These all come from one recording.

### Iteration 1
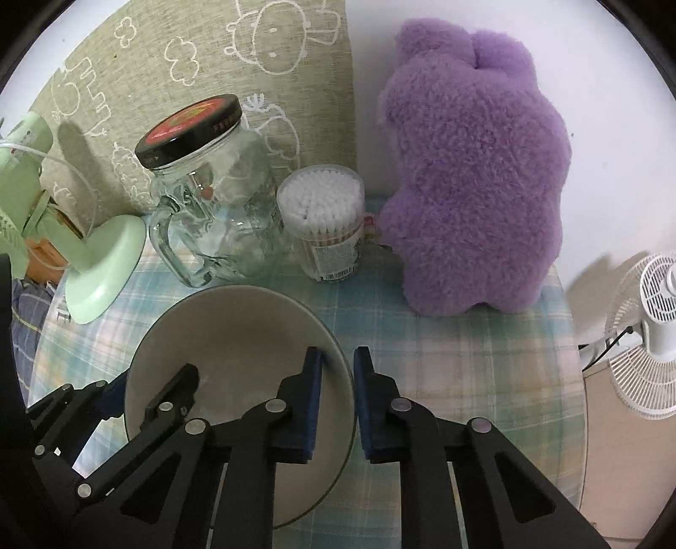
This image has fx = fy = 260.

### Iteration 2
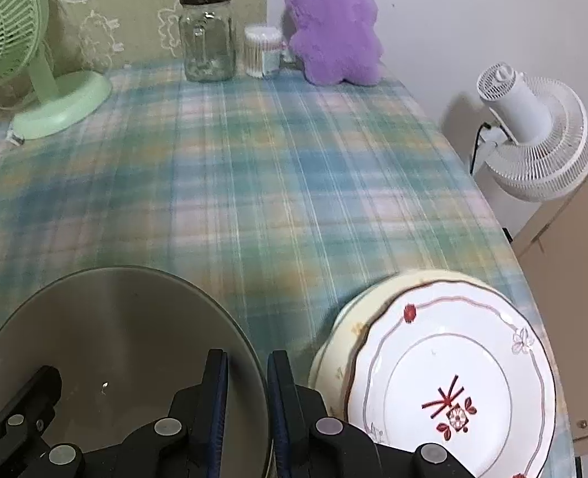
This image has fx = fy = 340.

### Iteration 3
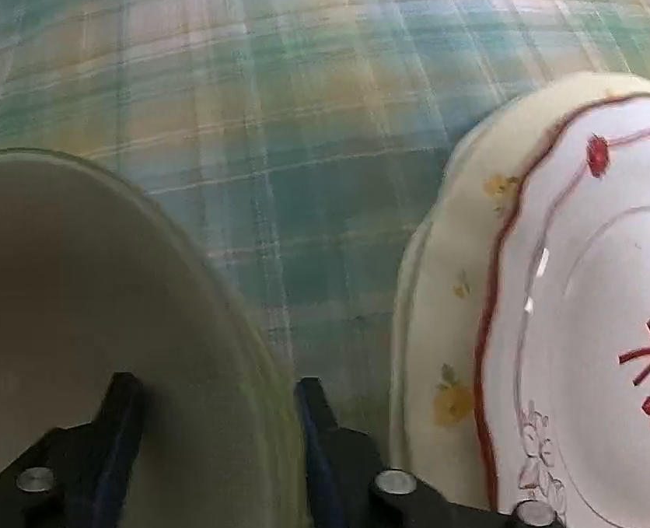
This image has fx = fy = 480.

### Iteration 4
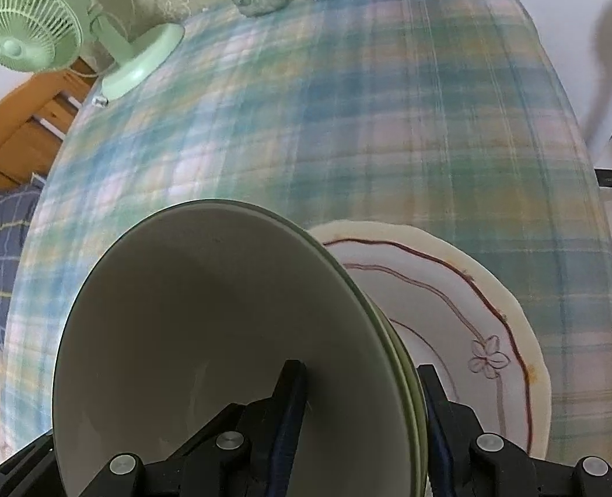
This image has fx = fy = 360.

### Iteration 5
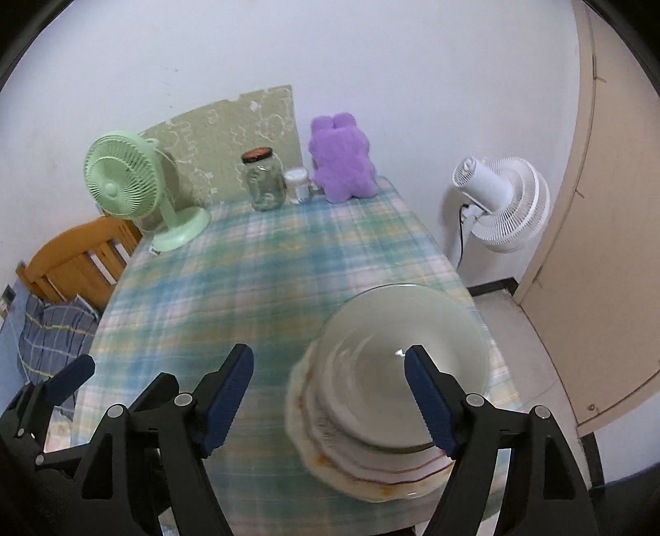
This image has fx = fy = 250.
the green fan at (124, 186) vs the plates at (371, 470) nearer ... the plates
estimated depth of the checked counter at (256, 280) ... 412 millimetres
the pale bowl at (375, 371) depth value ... 167 millimetres
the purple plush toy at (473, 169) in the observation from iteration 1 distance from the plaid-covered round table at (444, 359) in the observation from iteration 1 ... 126 millimetres
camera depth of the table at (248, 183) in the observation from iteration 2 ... 335 millimetres
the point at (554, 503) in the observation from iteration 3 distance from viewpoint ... 111 millimetres
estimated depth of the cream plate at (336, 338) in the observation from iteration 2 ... 209 millimetres
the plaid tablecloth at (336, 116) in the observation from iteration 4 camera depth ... 288 millimetres
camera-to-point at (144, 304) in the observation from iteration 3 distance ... 95 millimetres
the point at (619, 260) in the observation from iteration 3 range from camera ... 145 millimetres
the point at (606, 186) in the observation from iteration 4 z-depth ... 799 millimetres
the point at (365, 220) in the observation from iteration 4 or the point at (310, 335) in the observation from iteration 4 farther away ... the point at (365, 220) in the observation from iteration 4
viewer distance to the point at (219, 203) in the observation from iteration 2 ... 316 millimetres
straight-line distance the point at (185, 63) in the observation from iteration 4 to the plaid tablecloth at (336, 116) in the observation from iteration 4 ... 286 millimetres
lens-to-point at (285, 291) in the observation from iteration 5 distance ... 389 millimetres
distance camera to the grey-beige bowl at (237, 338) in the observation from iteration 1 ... 147 millimetres
